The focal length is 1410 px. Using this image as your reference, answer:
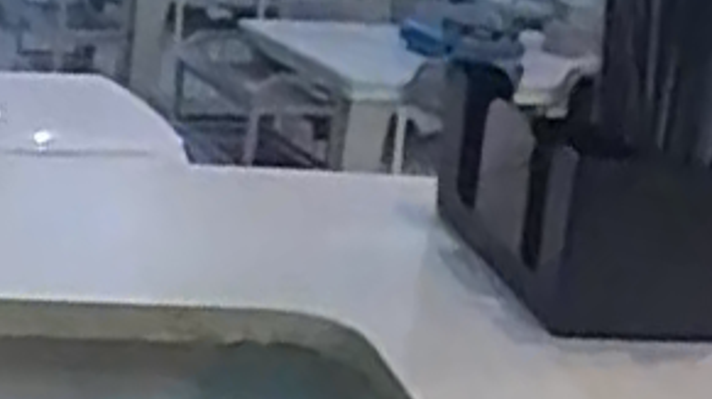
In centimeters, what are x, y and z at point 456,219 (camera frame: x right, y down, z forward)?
(6.6, 1.3, 94.4)

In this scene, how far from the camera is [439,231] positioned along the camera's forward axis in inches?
37.22

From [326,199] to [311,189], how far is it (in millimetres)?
15

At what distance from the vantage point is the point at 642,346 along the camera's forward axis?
2.599 feet

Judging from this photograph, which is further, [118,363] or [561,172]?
[118,363]

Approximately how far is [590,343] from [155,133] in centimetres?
76.3

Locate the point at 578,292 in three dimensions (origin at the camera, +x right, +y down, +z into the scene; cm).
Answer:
(12.1, 5.1, 78.5)

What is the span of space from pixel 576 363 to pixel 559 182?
0.098 metres

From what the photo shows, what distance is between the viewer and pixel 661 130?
764 millimetres

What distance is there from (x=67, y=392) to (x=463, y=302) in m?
0.264

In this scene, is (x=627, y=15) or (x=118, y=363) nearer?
(x=627, y=15)

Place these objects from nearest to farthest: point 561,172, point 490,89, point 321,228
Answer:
point 561,172 → point 490,89 → point 321,228

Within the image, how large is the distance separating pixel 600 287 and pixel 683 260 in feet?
0.156

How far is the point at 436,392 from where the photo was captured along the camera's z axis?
73.7cm

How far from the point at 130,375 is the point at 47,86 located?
2.115 ft

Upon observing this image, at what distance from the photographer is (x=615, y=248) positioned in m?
0.781

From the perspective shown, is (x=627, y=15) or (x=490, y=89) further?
(x=490, y=89)

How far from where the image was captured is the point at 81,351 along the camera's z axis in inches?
34.50

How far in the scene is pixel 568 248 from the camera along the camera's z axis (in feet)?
2.553

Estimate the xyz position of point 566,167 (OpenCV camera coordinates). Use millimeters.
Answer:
(112, -17, 771)

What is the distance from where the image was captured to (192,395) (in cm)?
91.3

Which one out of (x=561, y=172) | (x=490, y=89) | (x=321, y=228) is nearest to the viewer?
(x=561, y=172)

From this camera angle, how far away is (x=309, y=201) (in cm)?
108.3
